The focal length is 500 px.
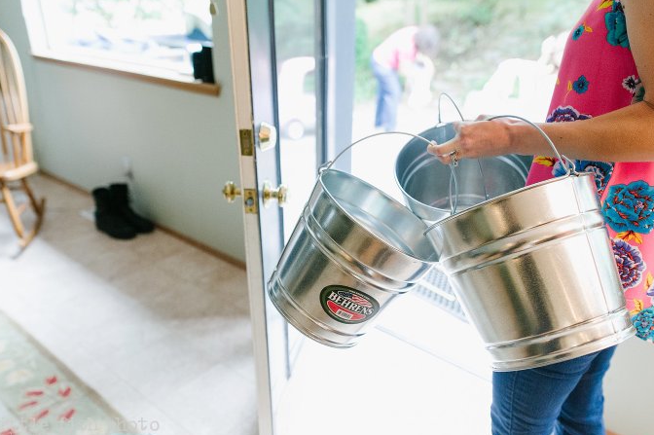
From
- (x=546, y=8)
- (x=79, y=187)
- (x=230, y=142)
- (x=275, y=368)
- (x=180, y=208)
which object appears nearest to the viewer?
(x=275, y=368)

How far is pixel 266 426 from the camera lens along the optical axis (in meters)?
1.19

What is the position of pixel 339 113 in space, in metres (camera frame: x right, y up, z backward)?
(0.04, 0.36, -1.73)

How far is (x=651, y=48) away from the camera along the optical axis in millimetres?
564

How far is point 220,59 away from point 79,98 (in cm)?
120

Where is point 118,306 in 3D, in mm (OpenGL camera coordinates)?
(-801, -340, -1909)

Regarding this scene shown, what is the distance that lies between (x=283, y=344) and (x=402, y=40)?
9.14ft

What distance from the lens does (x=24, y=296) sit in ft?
6.44

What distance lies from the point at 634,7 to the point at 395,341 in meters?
1.35

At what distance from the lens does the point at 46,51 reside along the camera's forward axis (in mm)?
2721

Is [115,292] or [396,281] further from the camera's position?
[115,292]

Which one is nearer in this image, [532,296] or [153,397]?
[532,296]

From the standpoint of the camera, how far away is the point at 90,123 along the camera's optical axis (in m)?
2.59

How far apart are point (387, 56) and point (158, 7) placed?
1676mm

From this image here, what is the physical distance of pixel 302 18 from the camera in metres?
1.34

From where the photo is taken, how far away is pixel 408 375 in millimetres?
1587

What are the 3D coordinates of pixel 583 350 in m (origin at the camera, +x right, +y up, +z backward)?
(0.32, -0.17, -0.62)

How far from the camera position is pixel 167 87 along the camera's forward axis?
2056 mm

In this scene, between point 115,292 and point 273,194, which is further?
point 115,292

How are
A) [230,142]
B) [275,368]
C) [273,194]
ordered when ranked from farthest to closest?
1. [230,142]
2. [275,368]
3. [273,194]

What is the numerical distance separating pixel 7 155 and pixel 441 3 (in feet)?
12.0

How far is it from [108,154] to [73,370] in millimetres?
1316

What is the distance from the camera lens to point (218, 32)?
1740 millimetres
